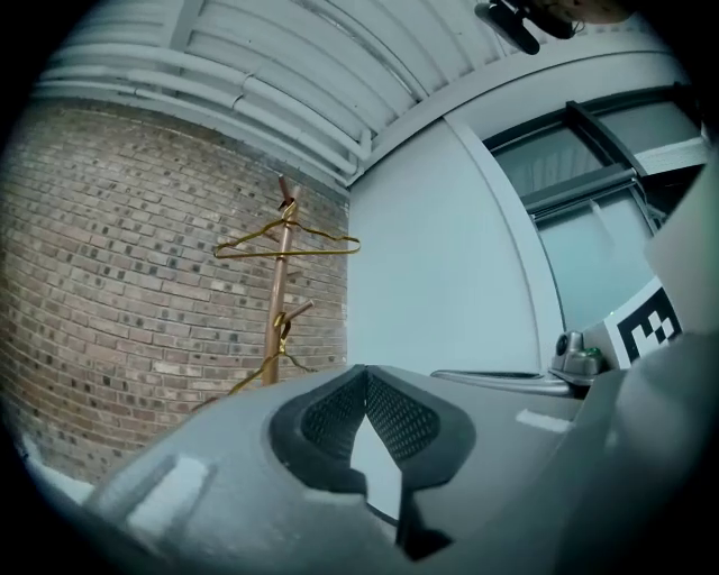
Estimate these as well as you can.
Estimate the distance between the camera and the coat rack at (x=276, y=310). Answer: 0.341 metres.
how far away is the point at (x=427, y=322) from the camera in this shot Answer: 0.743 metres.
What's the distance to the point at (x=270, y=345) from the camera position? Answer: 0.314 metres.
is the point at (x=221, y=198) closer than 0.4 metres to the camera Answer: No.
